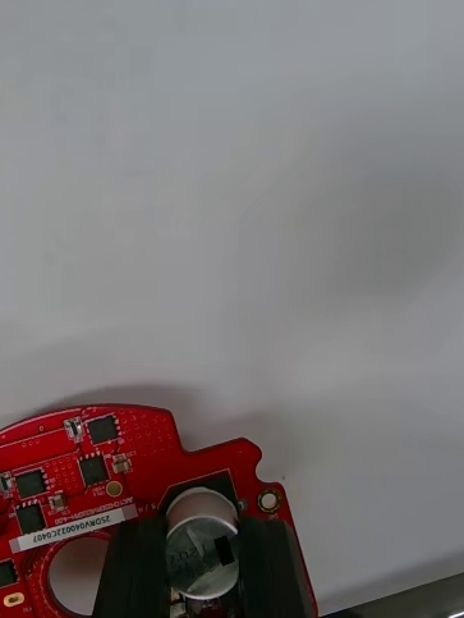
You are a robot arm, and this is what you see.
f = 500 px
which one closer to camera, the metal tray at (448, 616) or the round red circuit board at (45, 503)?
the round red circuit board

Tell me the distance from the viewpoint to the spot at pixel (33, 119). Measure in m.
0.102 m

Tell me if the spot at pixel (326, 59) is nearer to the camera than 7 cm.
no

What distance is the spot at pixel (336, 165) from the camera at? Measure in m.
0.115 m

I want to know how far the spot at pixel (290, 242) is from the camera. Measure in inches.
4.7 in

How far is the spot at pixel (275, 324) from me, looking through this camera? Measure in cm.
12.4 cm

